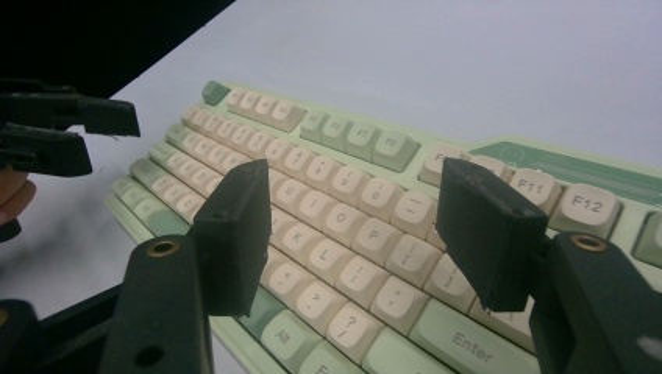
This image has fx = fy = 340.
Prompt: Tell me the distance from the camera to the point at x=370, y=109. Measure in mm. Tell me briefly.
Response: About 254 mm from the camera.

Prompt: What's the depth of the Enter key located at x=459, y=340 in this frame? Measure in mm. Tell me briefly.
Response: Somewhere near 115 mm.

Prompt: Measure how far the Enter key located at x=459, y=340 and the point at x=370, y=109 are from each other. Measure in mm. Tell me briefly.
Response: My estimate is 178 mm.

